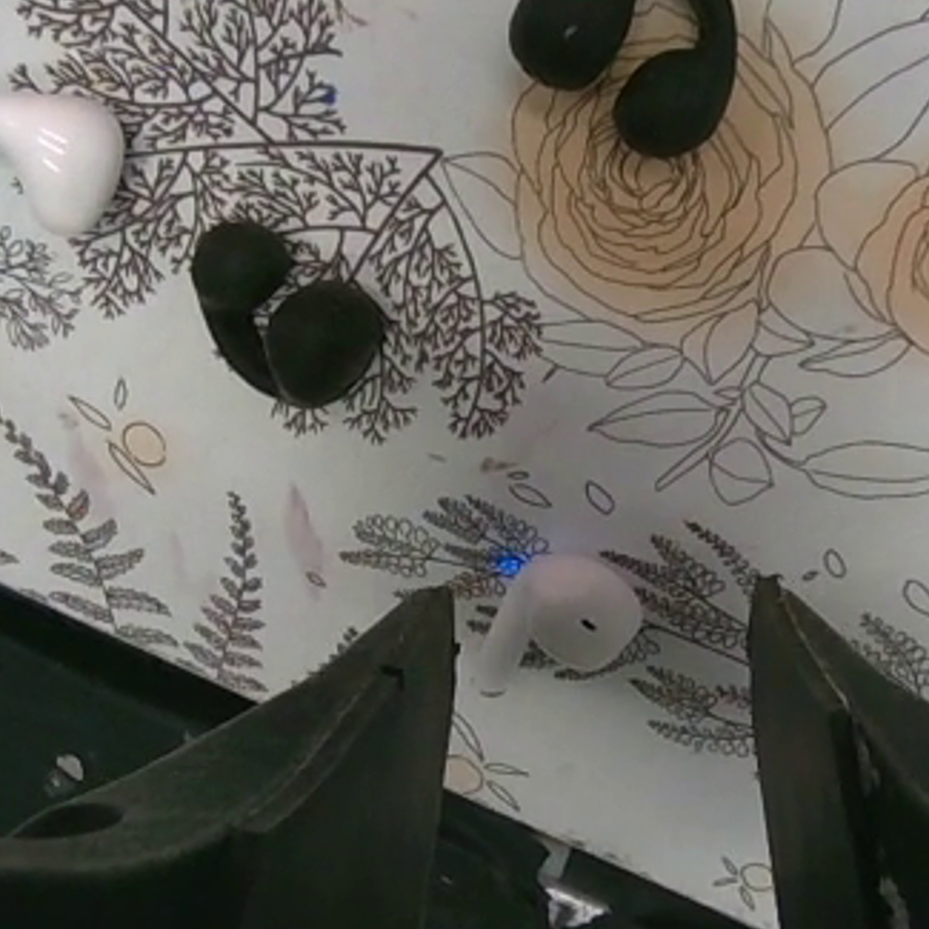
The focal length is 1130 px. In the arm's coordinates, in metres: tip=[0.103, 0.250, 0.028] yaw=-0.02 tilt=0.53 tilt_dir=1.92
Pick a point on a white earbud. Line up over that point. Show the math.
White earbud: at (570, 604)
Going straight down, the gripper lands at: (628, 560)
Error right in the picture ≈ -0.008 m
Error up in the picture ≈ -0.007 m
Picture right, in the arm's axes = (cos(yaw), sin(yaw)) = (cos(-0.02), sin(-0.02)) = (1.000, -0.020)
Picture up, in the arm's axes = (-sin(yaw), cos(yaw)) = (0.020, 1.000)
Move = error right · picture right + error up · picture up = -0.008 · (1.000, -0.020) + (-0.007) · (0.020, 1.000) = (-0.008, -0.007) m
New position = tip + move = (0.103, 0.250) + (-0.008, -0.007) = (0.095, 0.243) m
Length of the move = √((-0.008)² + (-0.007)²) = 0.011 m
Already lined up (within 0.02 m)? 0.011 < 0.02, so yes
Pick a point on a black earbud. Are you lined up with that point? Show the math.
Black earbud: at (315, 347)
Going straight down, the gripper lands at: (628, 560)
Error right in the picture ≈ -0.039 m
Error up in the picture ≈ 0.033 m
Picture right, in the arm's axes = (cos(yaw), sin(yaw)) = (cos(-0.02), sin(-0.02)) = (1.000, -0.020)
Picture up, in the arm's axes = (-sin(yaw), cos(yaw)) = (0.020, 1.000)
Move = error right · picture right + error up · picture up = -0.039 · (1.000, -0.020) + 0.033 · (0.020, 1.000) = (-0.038, 0.034) m
New position = tip + move = (0.103, 0.250) + (-0.038, 0.034) = (0.065, 0.284) m
Length of the move = √((-0.038)² + 0.034²) = 0.051 m
Lined up (within 0.02 m)? 0.051 ≥ 0.02, so no
